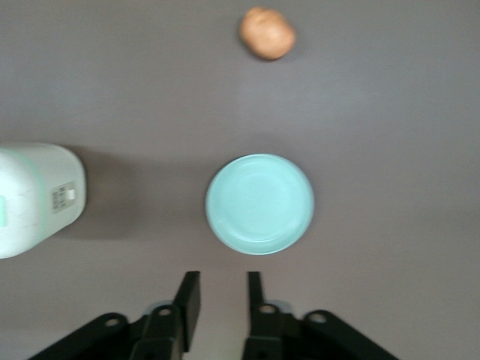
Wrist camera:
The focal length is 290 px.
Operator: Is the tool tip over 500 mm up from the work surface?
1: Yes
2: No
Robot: 2
